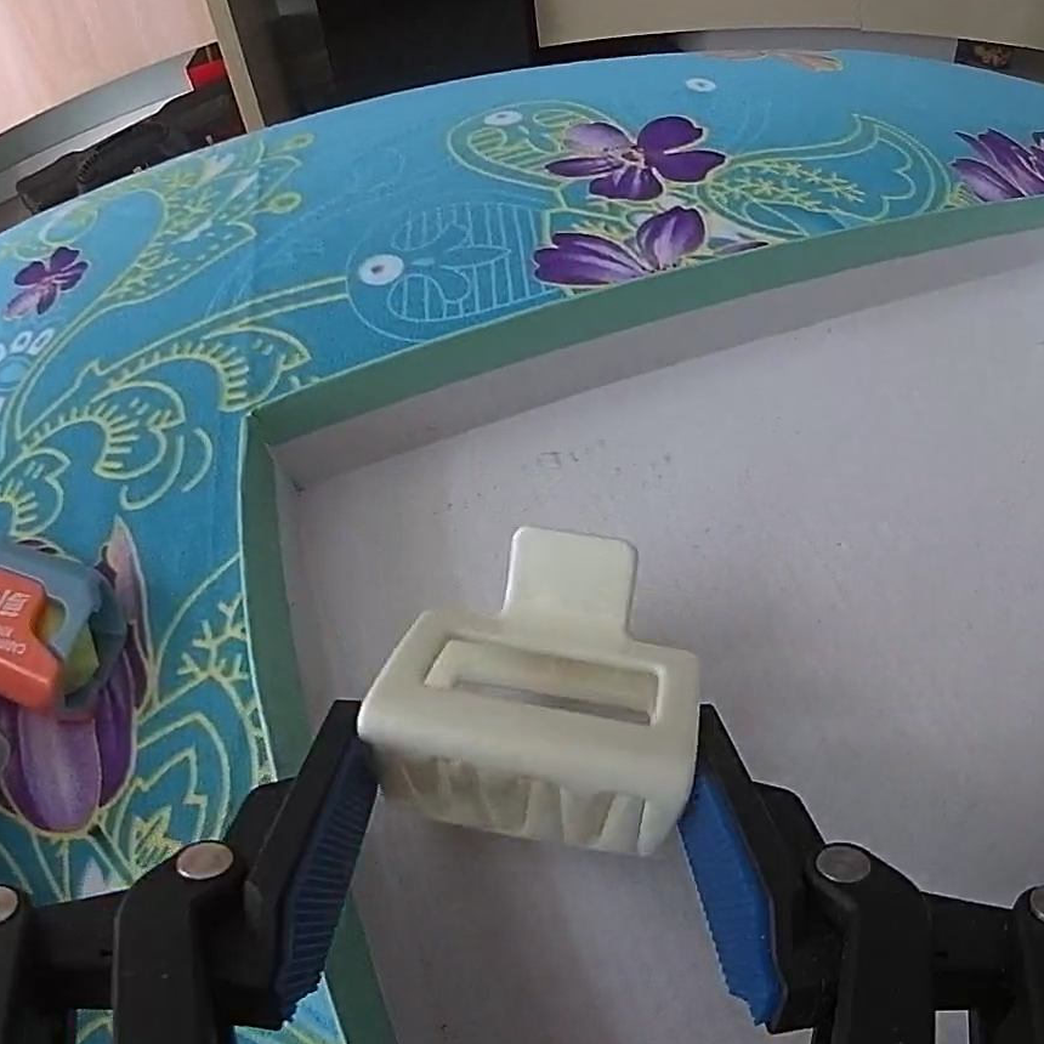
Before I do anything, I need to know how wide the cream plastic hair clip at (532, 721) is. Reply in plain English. Best guess: 1.9 in.
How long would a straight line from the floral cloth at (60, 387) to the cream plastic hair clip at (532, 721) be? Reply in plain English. It's about 8.5 in.
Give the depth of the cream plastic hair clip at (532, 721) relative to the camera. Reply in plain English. Estimated at 4.2 in.
